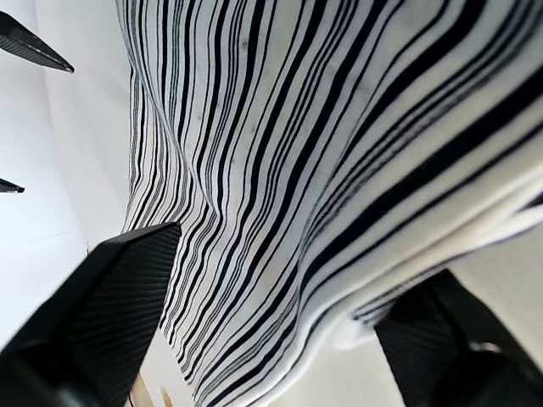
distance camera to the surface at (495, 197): 0.065m
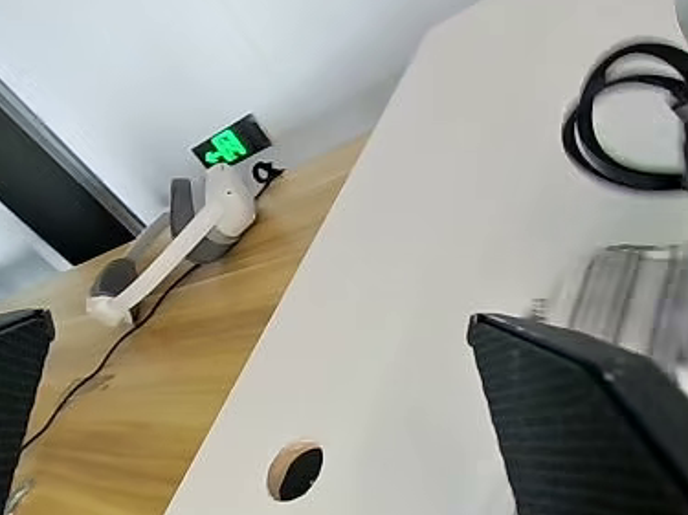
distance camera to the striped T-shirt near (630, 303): 0.313m
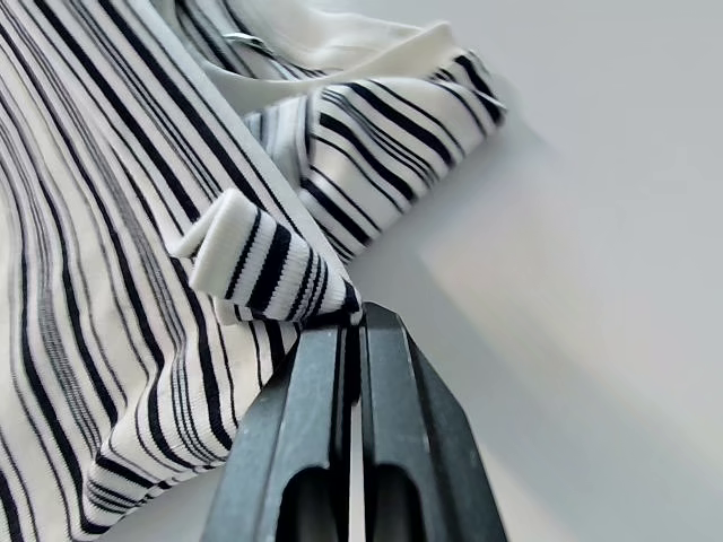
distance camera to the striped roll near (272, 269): 0.074m
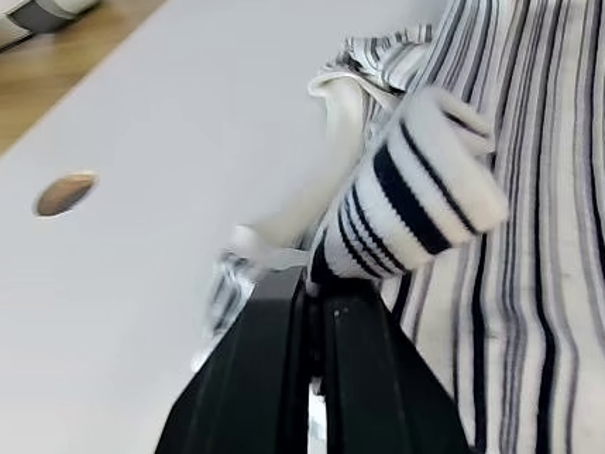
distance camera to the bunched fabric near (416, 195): 0.068m
